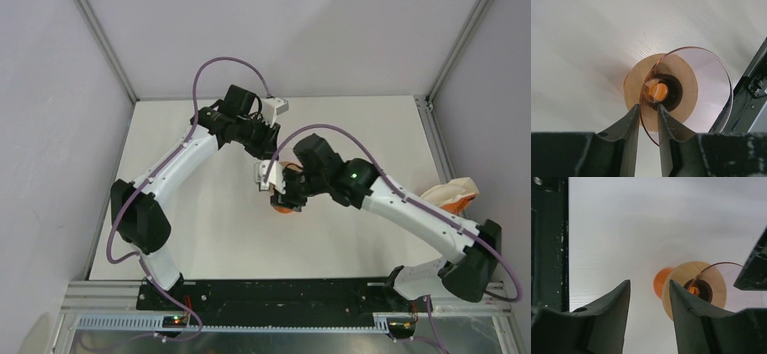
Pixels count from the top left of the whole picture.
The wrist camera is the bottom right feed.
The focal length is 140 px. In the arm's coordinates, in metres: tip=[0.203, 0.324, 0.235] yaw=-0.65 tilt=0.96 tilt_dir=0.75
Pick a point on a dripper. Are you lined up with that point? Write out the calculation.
Dripper: pixel (686, 284)
Going straight down, the gripper lands at: (630, 277)
Offset right in the image ≈ 0.082 m
Offset up in the image ≈ -0.009 m
Image right, in the arm's axes = (cos(yaw), sin(yaw)) = (cos(-0.65), sin(-0.65)) = (0.796, -0.605)
Image up, in the arm's axes = (-sin(yaw), cos(yaw)) = (0.605, 0.796)
Move = offset right × image right + offset up × image up = 0.082 × (0.796, -0.605) + (-0.009) × (0.605, 0.796) = (0.060, -0.057) m
Goal = tip + move = (0.203, 0.324) + (0.060, -0.057) = (0.263, 0.267) m
Distance to move = √(0.060² + (-0.057)²) = 0.083 m
Lined up (within 0.02 m)? 0.083 ≥ 0.02, so no
